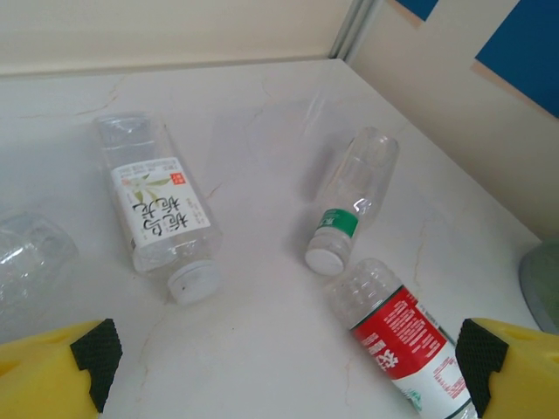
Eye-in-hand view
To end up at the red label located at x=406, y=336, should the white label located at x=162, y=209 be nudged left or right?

Right

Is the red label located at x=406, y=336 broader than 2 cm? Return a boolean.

True

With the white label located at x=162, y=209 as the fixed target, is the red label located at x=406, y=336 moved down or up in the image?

Up

